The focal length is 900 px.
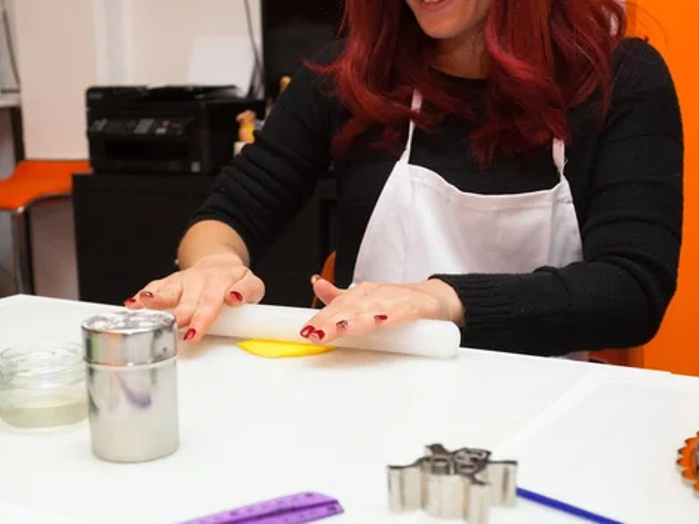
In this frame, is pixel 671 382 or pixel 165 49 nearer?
pixel 671 382

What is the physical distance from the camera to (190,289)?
989 millimetres

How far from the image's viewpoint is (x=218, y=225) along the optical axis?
1.35 m

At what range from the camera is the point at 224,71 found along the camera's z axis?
3101mm

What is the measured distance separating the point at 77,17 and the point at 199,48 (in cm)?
47

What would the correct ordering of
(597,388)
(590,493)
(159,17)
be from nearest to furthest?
(590,493) < (597,388) < (159,17)

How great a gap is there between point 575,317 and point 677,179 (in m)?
0.29

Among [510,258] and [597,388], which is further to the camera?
[510,258]

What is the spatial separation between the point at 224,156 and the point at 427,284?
1853 mm

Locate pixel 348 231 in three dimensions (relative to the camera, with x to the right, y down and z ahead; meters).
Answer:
(0.00, -0.05, 1.40)

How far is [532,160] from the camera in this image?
128 cm

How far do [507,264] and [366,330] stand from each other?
1.51 ft

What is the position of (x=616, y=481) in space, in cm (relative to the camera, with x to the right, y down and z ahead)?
(18, 15, 61)

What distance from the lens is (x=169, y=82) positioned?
10.7 feet

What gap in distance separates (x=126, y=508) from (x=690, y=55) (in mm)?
1712

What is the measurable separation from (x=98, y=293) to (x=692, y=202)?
72.5 inches

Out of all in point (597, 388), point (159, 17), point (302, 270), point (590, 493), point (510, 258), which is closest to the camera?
point (590, 493)

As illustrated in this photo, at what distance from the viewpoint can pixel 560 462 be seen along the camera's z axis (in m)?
0.64

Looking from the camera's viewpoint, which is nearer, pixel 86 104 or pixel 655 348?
pixel 655 348

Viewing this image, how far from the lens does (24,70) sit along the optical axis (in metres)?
3.35

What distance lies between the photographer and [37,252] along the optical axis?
3568 mm

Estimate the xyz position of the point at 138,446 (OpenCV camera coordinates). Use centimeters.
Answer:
(-15, 13, 64)

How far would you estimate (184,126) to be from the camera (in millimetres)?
2680
